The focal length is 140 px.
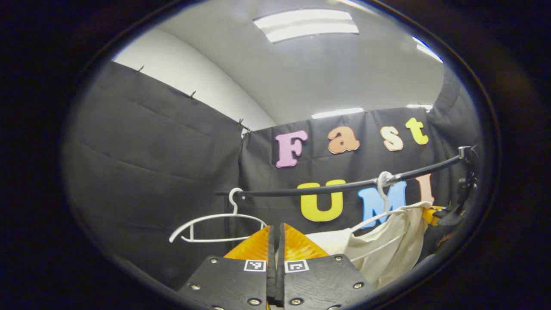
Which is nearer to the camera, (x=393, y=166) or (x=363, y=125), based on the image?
(x=393, y=166)

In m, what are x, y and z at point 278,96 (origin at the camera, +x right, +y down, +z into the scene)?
(0.057, -1.209, 2.199)

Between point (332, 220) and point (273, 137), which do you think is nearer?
point (332, 220)

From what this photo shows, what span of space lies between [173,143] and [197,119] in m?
0.371

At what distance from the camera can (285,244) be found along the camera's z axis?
0.098 meters

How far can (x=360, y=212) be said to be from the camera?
0.639 m

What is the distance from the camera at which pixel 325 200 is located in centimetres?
75.5

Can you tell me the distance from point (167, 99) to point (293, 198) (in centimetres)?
130.6

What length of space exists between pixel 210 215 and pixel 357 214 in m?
0.936

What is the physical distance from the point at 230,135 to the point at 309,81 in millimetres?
1581

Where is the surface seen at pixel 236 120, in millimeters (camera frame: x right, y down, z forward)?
(-460, -492, 1510)

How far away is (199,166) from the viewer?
0.862m

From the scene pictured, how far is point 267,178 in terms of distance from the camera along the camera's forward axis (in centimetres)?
104.0

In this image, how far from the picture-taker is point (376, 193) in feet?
2.034

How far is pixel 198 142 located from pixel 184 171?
0.978 ft

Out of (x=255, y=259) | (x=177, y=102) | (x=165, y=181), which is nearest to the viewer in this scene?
(x=255, y=259)

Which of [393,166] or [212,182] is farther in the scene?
[212,182]

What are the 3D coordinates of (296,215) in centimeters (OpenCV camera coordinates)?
(13.4, 42.6, 80.2)

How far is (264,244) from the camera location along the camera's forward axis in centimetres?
10.1

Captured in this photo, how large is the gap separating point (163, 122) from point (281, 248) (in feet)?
3.440

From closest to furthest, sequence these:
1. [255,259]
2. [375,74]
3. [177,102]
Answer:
1. [255,259]
2. [177,102]
3. [375,74]

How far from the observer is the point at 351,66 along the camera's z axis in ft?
4.488

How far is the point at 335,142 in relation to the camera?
3.094 ft
